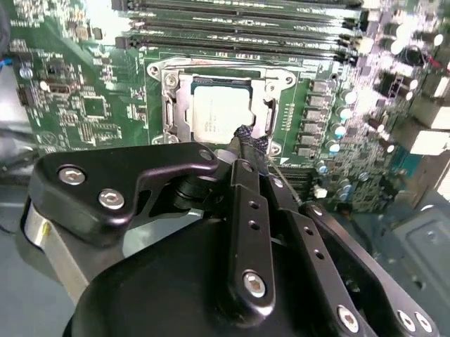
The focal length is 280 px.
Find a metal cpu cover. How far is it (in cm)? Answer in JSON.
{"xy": [205, 107], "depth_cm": 19.7}
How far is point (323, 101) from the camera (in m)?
0.20
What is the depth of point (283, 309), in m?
0.07
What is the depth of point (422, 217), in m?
0.20
